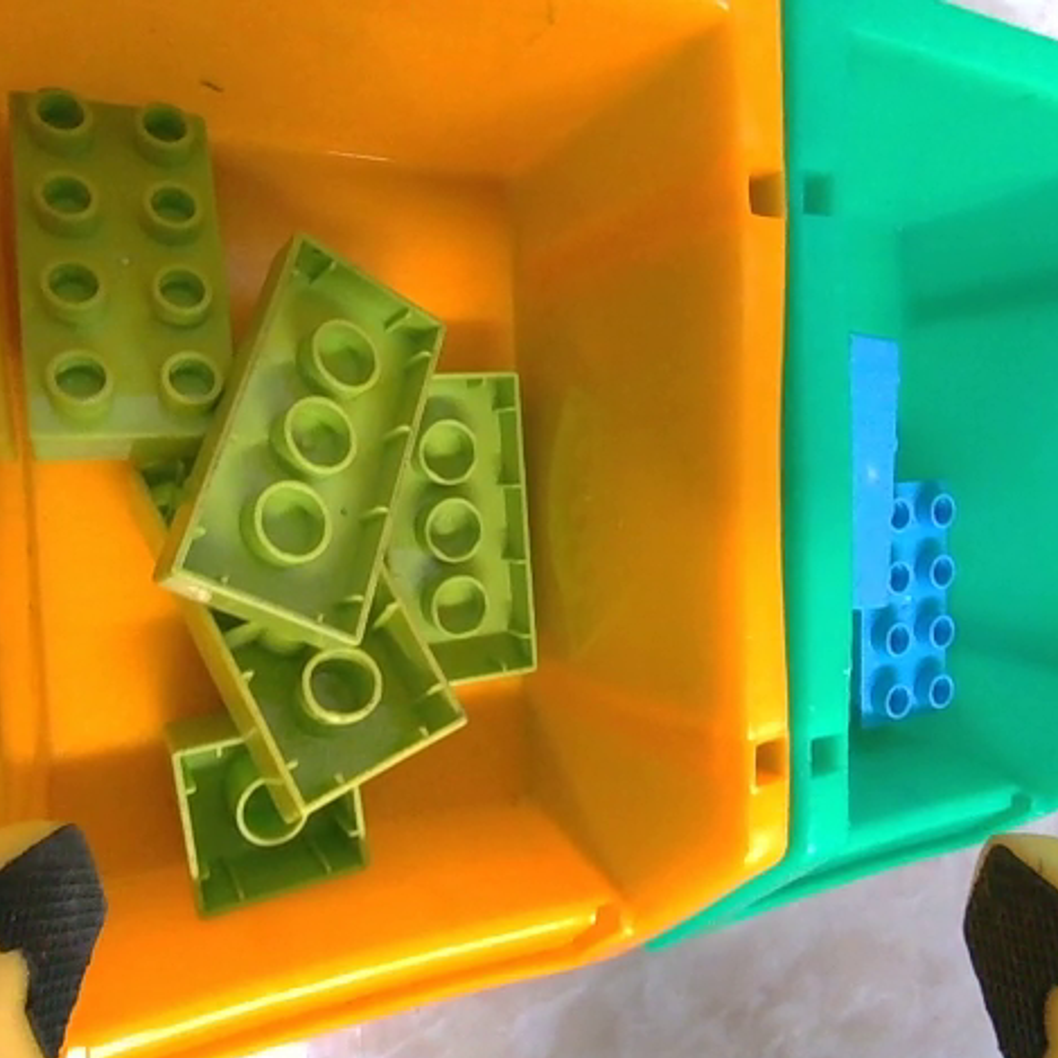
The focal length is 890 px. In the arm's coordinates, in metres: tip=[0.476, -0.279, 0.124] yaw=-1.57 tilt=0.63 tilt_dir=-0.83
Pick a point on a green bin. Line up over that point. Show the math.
Green bin: at (1034, 271)
Spot straight below the gripper: (359, 742)
Gap right in the image ≈ 0.168 m
Gap up in the image ≈ 0.097 m
Image right, in the arm's axes = (cos(yaw), sin(yaw)) = (cos(-1.57), sin(-1.57)) = (0.001, -1.000)
Image up, in the arm's axes = (-sin(yaw), cos(yaw)) = (1.000, 0.001)
Move = gap right × image right + gap up × image up = 0.168 × (0.001, -1.000) + 0.097 × (1.000, 0.001) = (0.097, -0.168) m
Goal = tip + move = (0.476, -0.279) + (0.097, -0.168) = (0.573, -0.447) m
Distance to move = √(0.097² + (-0.168)²) = 0.194 m
Lined up already (within 0.02 m)? 0.194 ≥ 0.02, so no
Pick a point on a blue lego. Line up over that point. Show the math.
Blue lego: at (903, 598)
Spot straight below the gripper: (359, 742)
Gap right in the image ≈ 0.153 m
Gap up in the image ≈ 0.016 m
Image right, in the arm's axes = (cos(yaw), sin(yaw)) = (cos(-1.57), sin(-1.57)) = (0.001, -1.000)
Image up, in the arm's axes = (-sin(yaw), cos(yaw)) = (1.000, 0.001)
Move = gap right × image right + gap up × image up = 0.153 × (0.001, -1.000) + 0.016 × (1.000, 0.001) = (0.016, -0.153) m
Goal = tip + move = (0.476, -0.279) + (0.016, -0.153) = (0.492, -0.432) m
Distance to move = √(0.016² + (-0.153)²) = 0.154 m
Lined up already (within 0.02 m)? 0.154 ≥ 0.02, so no
